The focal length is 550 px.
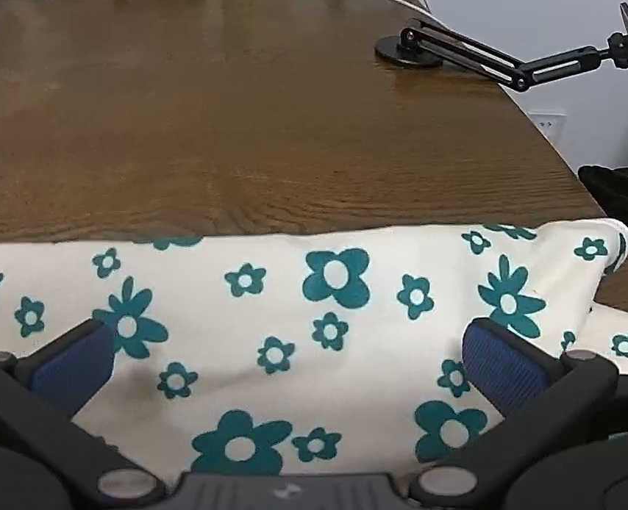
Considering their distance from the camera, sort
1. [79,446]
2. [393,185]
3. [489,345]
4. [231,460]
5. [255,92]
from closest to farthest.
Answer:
[79,446] < [489,345] < [231,460] < [393,185] < [255,92]

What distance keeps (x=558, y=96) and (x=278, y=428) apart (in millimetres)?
902

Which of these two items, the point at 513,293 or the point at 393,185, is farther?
the point at 393,185

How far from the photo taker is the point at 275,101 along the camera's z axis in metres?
0.382

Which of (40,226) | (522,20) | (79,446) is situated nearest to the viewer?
(79,446)

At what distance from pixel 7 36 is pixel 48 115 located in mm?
201

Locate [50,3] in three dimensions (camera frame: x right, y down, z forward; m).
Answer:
(-0.304, -0.283, 0.535)

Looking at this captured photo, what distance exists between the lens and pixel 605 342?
208mm

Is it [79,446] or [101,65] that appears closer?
[79,446]

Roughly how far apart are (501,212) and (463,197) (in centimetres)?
2.4

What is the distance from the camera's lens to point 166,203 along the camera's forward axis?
295 mm

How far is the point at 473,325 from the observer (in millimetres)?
138

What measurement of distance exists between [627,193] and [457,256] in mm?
470

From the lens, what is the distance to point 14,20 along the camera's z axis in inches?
19.71

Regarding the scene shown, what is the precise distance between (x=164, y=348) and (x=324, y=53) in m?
0.336

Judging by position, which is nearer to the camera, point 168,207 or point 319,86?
point 168,207

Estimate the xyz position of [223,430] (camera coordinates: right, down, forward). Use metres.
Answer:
(-0.030, 0.060, 0.180)

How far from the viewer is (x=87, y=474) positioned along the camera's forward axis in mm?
58

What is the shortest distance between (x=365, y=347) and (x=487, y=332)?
73 mm

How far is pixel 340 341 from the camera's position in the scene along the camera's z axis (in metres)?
0.199

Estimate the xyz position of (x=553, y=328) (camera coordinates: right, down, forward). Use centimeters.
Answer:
(9.5, 3.1, 20.6)

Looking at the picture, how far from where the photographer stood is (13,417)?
0.066 m

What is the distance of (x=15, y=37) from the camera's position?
464 mm
